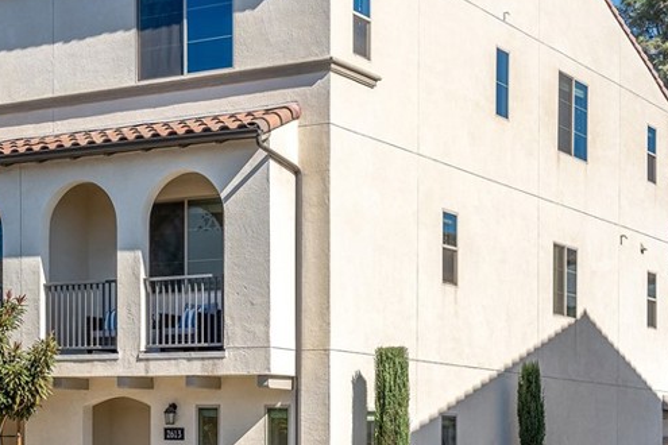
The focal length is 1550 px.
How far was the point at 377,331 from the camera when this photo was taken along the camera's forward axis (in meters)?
24.6

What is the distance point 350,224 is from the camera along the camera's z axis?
23.8 m

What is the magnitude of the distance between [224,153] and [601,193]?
501 inches

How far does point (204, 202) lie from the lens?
2491 centimetres

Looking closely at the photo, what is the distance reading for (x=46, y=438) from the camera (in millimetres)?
25397

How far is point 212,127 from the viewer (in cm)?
2281

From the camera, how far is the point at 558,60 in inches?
1244

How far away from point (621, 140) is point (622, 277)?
3001 mm

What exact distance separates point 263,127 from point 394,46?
3961 mm

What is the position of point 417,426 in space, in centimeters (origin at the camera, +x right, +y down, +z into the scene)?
(136, 335, 2563)

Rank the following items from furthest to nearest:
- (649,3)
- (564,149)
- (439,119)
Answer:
(649,3) > (564,149) > (439,119)

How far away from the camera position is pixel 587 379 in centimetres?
3250

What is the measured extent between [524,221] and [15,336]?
403 inches

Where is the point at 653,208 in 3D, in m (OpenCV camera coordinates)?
(7.33, -0.33, 36.45)

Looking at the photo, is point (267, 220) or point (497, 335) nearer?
point (267, 220)

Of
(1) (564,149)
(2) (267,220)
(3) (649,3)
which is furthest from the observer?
(3) (649,3)

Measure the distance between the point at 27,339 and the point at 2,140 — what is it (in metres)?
3.76

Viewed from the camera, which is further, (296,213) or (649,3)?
(649,3)

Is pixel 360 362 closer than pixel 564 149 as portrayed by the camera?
Yes

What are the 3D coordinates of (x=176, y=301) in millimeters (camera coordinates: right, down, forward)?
(-2429, 1217, 23783)

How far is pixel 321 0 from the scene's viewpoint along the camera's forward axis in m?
23.7

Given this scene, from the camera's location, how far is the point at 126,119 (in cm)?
2527

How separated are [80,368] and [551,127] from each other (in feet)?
38.3
